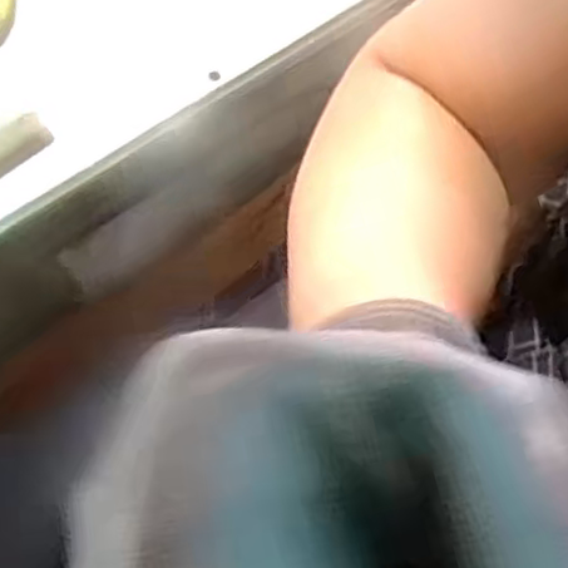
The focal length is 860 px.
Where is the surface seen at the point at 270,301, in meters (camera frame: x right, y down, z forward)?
(-0.016, 0.019, 0.951)

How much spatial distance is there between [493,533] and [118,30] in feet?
3.22

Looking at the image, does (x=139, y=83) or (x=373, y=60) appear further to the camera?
(x=139, y=83)

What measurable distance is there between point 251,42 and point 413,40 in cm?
79.5

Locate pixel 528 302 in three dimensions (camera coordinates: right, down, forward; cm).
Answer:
(11.4, 0.8, 40.2)

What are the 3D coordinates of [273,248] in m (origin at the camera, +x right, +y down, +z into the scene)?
(-0.011, -0.037, 0.891)

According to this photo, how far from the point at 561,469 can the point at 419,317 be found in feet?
0.29

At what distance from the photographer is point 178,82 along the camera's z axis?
43.69 inches

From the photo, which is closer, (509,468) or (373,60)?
(509,468)

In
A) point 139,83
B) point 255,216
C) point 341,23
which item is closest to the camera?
point 341,23

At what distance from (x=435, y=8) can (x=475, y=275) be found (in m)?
0.11

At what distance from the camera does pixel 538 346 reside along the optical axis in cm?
39.1

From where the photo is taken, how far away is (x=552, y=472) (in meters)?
0.12

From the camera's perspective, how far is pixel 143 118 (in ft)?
3.84

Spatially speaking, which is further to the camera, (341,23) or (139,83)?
(139,83)

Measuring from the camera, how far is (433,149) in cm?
31.3

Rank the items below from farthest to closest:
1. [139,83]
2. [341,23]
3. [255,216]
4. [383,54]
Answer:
[139,83] → [255,216] → [341,23] → [383,54]

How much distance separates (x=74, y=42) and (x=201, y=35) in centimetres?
15.7

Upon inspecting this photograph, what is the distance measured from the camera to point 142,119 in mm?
1173

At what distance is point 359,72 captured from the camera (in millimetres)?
358

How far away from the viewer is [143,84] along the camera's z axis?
3.641 feet

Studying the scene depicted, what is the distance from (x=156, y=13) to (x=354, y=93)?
724 mm

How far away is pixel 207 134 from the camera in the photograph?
22.06 inches
